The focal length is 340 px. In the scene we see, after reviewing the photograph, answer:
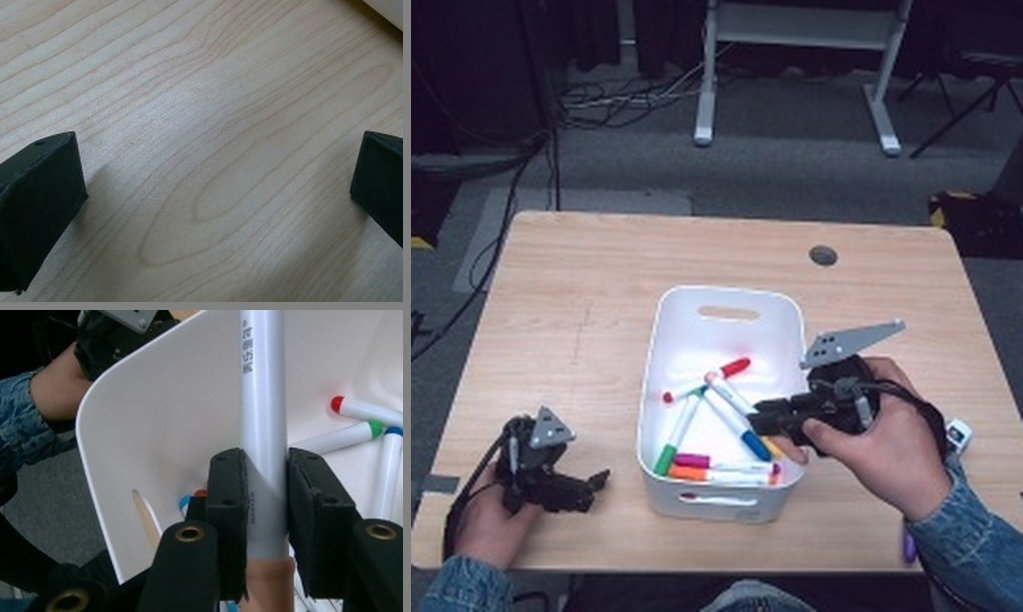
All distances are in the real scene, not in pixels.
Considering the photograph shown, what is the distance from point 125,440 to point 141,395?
0.092 ft

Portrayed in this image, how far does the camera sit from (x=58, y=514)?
1086 millimetres

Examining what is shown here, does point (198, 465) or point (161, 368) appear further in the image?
point (198, 465)

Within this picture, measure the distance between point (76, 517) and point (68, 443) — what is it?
73.4 cm

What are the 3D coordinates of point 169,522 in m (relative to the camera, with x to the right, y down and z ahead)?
(-0.020, 0.040, 0.229)

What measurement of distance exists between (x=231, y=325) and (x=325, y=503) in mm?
156

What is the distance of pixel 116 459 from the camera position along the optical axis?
0.647ft

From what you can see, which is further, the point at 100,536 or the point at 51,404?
the point at 100,536

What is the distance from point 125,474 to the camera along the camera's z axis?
0.648ft

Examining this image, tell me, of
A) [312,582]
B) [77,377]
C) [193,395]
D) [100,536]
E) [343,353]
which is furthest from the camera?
[100,536]

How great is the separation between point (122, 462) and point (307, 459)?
13.4cm

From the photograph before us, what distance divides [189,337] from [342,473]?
0.157 meters

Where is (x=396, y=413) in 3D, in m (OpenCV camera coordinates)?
(0.154, -0.038, 0.257)

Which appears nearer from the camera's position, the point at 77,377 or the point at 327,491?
the point at 327,491

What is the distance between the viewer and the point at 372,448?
0.859 ft

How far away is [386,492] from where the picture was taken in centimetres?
24.1

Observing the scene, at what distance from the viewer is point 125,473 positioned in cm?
19.8

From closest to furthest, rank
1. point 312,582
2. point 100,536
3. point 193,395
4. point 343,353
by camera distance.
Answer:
point 312,582 → point 193,395 → point 343,353 → point 100,536

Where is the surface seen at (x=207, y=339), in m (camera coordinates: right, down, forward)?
(0.004, -0.072, 0.200)

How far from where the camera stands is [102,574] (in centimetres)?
39.5

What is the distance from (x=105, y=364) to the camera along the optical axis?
0.299m

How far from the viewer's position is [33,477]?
1187 millimetres
